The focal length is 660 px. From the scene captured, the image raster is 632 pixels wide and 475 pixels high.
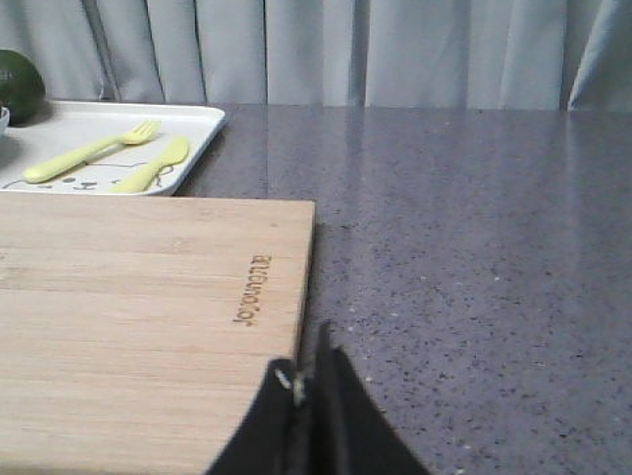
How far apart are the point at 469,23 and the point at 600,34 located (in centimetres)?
13.1

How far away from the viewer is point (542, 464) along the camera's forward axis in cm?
24.0

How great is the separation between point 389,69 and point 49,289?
0.517m

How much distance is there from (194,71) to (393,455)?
724mm

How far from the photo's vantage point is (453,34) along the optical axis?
2.373 feet

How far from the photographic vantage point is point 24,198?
0.420m

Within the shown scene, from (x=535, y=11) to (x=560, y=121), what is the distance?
116 millimetres

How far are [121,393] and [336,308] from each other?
0.125 m

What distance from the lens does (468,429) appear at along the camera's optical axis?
0.838 feet

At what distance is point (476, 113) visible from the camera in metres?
0.733

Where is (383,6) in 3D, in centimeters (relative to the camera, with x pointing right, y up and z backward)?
(7.2, 24.5, -70.3)

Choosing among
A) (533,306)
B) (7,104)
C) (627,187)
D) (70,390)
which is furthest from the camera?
(7,104)

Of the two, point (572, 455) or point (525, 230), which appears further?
point (525, 230)

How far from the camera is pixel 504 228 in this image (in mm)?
439

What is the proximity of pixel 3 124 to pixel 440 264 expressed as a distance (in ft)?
1.169

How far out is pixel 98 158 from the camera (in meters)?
0.543

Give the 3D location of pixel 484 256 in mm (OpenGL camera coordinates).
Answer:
(100, -11, -397)

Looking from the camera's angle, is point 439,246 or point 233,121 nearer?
point 439,246

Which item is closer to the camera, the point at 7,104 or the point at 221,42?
the point at 7,104

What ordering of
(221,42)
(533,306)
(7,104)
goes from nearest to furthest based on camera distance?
(533,306), (7,104), (221,42)

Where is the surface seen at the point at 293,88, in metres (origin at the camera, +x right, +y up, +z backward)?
(-0.026, 0.172, -0.760)

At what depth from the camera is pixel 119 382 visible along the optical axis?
0.815ft

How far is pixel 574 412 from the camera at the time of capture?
0.267 meters
